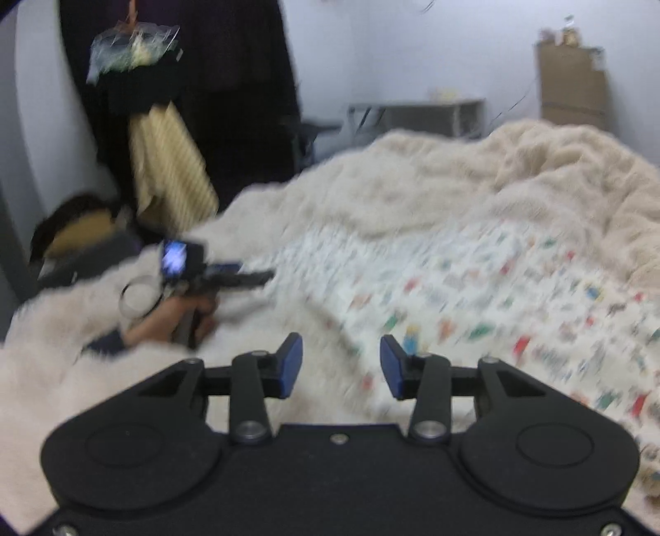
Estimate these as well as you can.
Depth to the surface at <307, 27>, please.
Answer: 201.8 cm, roughly.
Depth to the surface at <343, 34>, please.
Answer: 218.7 cm, roughly.
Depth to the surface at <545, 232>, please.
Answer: 35.8 cm, roughly.
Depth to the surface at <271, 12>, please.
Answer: 169.8 cm, roughly.
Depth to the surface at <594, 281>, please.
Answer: 26.9 cm, roughly.
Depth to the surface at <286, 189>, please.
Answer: 93.6 cm, roughly.
